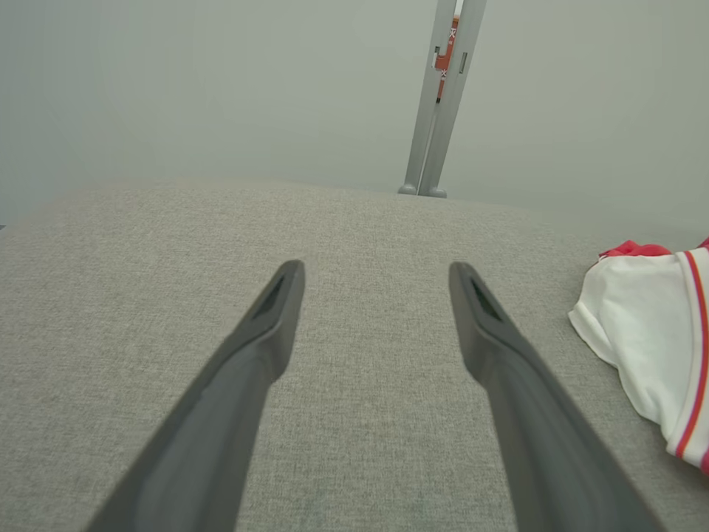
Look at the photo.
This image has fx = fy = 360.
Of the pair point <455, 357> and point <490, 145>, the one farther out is point <490, 145>.
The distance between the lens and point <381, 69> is 62.6 cm.
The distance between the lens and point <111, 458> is 17.3 cm.
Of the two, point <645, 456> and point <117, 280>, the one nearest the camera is point <645, 456>.
